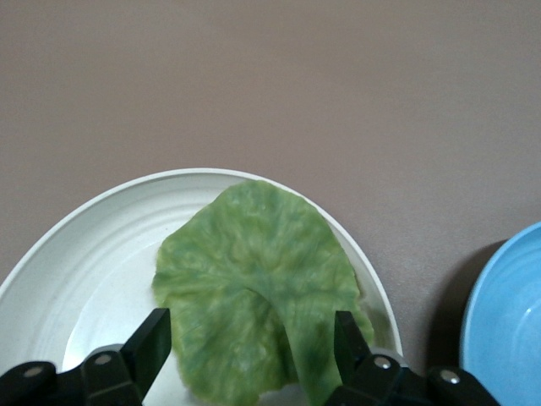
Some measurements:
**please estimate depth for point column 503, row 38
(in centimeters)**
28.4 cm

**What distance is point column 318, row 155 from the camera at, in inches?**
8.9 in

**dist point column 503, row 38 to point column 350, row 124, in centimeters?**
17.5 cm

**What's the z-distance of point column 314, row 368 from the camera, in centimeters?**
15.1 cm

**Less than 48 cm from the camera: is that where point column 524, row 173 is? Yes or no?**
yes

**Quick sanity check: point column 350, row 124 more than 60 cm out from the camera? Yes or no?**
no

